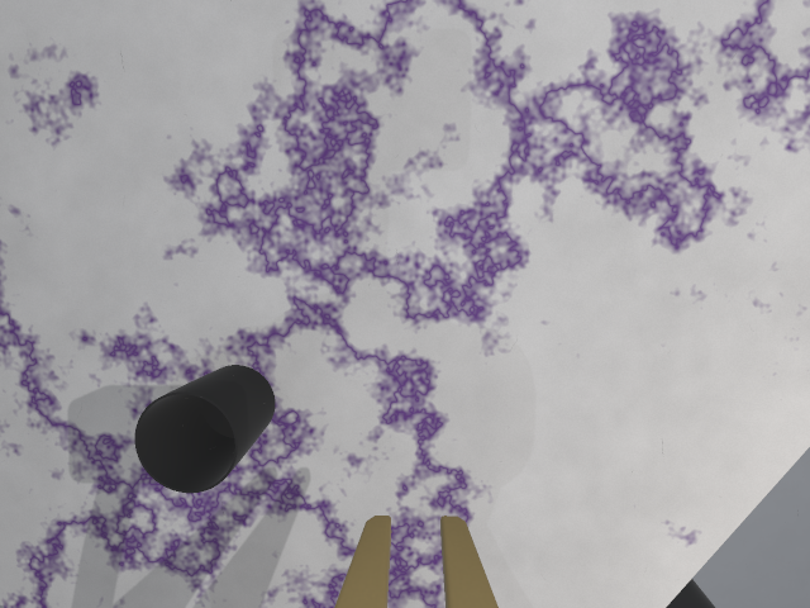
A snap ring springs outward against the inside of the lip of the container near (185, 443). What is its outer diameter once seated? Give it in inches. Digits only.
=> 1.7
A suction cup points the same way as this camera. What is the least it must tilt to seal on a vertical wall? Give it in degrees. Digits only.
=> 83
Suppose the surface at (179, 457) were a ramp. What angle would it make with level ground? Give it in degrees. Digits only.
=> 88
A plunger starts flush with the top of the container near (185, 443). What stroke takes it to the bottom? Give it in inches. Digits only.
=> 2.0
